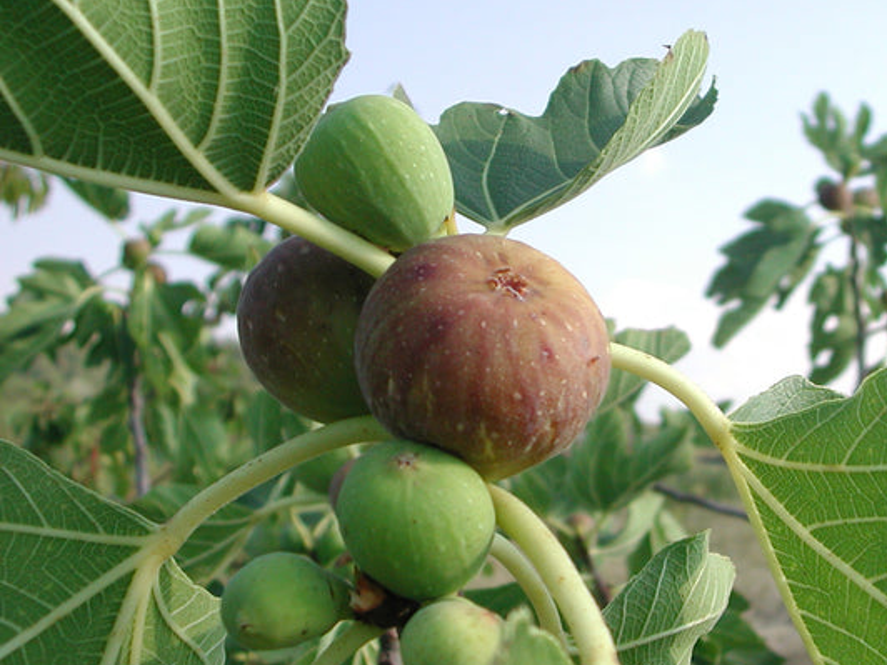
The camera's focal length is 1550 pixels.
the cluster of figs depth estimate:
28 cm
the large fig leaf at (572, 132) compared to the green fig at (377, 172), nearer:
the green fig
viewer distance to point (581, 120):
38 cm
